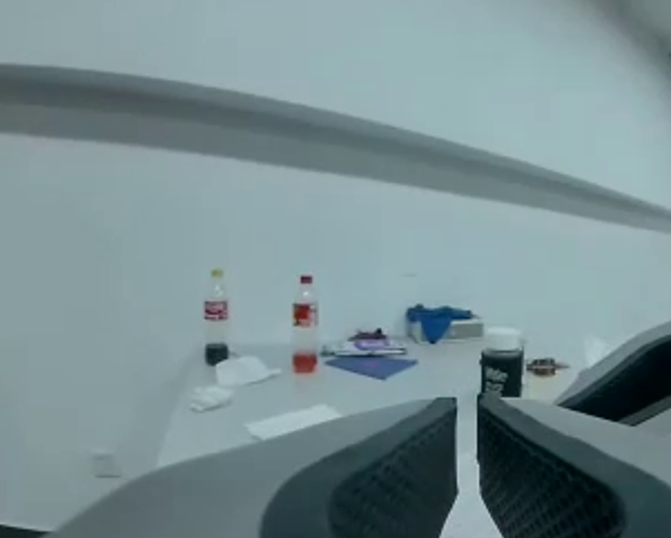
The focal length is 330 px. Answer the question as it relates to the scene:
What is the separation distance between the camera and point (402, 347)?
1.034m

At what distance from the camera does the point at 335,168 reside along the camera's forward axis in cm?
118.2

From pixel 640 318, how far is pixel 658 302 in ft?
1.065

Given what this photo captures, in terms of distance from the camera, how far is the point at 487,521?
311mm

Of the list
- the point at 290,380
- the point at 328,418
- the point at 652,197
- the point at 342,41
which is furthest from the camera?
the point at 652,197

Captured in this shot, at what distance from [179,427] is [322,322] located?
0.657m

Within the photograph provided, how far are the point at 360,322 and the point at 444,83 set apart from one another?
943 millimetres

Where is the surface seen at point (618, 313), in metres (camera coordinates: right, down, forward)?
(1.749, 0.345, 1.643)

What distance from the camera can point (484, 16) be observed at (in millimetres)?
1138

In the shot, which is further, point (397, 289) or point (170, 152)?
point (397, 289)

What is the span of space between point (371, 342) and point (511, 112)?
3.573ft

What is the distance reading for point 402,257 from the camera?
4.131 feet

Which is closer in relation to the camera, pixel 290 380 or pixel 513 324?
pixel 290 380

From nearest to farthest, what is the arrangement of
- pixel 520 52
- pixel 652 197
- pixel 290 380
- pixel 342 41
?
pixel 290 380 < pixel 342 41 < pixel 520 52 < pixel 652 197

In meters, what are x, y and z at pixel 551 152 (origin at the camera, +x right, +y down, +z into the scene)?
(0.958, -0.533, 1.258)

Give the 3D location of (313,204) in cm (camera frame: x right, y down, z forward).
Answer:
(-8.0, -21.6, 117.0)

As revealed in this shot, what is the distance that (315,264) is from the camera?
3.877ft

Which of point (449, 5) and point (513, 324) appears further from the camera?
point (513, 324)

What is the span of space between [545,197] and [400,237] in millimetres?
847

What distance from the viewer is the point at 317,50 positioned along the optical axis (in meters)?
0.996

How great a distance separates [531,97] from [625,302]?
5.008 feet

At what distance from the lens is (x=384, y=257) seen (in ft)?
4.073

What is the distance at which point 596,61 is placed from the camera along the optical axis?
4.372 feet
